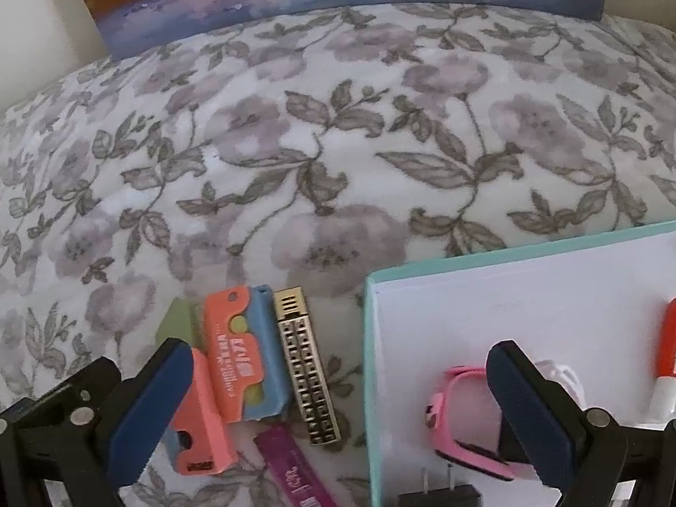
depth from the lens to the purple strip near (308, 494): 142 millimetres.
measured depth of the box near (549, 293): 168 millimetres.
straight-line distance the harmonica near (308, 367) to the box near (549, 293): 135 millimetres.
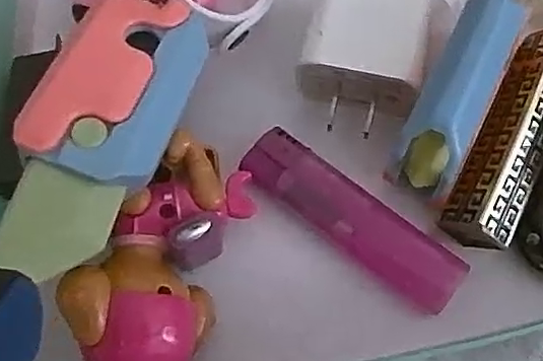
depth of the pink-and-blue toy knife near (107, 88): 176 millimetres.
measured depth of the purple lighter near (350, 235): 191 millimetres.
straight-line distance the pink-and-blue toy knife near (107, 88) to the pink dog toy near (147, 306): 63 millimetres.
